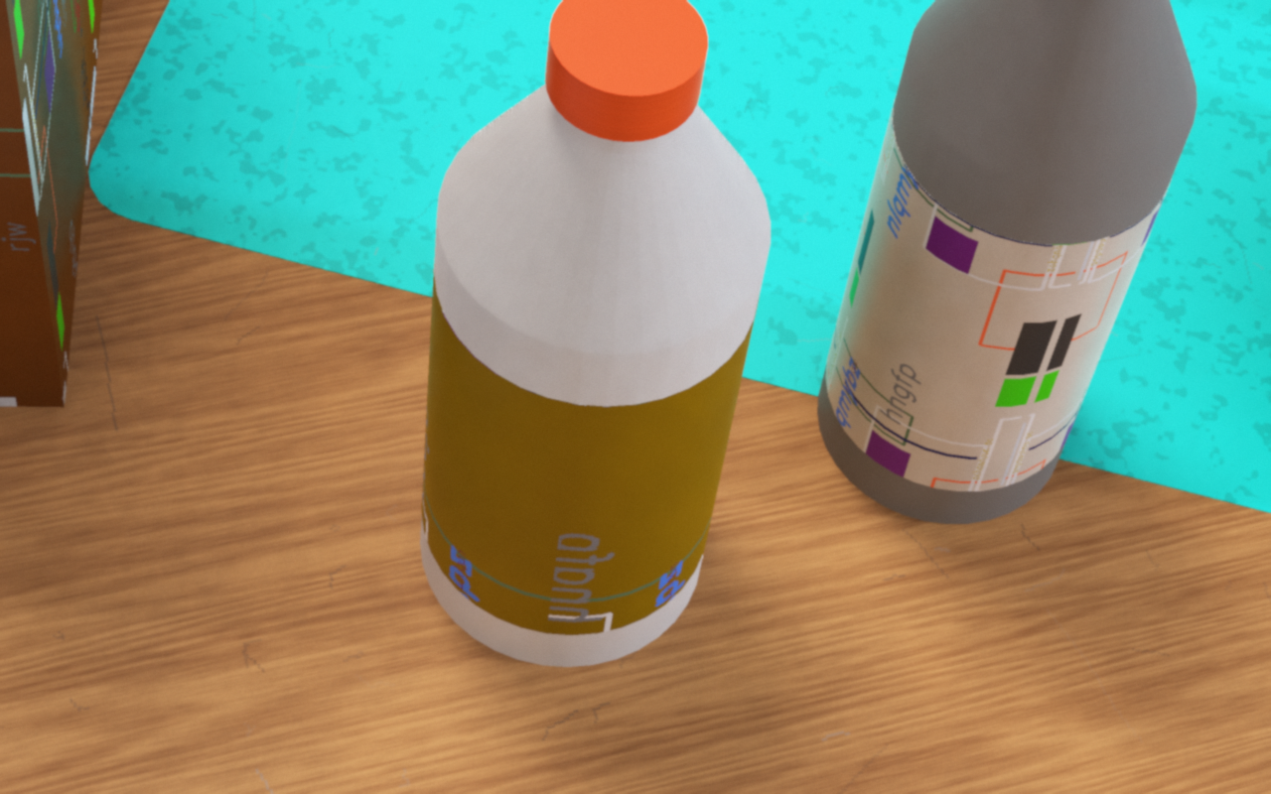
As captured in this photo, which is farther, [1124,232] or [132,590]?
[132,590]

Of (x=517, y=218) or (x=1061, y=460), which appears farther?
(x=1061, y=460)

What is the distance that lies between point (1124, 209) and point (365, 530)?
0.655ft

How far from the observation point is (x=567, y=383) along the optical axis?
0.53 metres

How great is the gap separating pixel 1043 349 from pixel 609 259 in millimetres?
130

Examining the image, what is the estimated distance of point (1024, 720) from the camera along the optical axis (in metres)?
0.63

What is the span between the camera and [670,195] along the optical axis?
0.51 m

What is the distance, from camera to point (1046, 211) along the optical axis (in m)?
0.56

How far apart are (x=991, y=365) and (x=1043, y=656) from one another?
0.262ft

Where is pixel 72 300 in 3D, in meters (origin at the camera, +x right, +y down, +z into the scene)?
(-0.142, -0.024, 0.666)

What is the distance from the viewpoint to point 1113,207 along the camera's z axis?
55.9cm

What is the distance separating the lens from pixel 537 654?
2.030ft

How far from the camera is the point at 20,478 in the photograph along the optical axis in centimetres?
63.9

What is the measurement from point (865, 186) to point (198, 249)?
0.18 metres

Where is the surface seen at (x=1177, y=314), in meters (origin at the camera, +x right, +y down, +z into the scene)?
(0.144, -0.022, 0.701)

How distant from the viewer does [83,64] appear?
684 millimetres

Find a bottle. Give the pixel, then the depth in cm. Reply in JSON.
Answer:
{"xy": [588, 342], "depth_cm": 52.0}
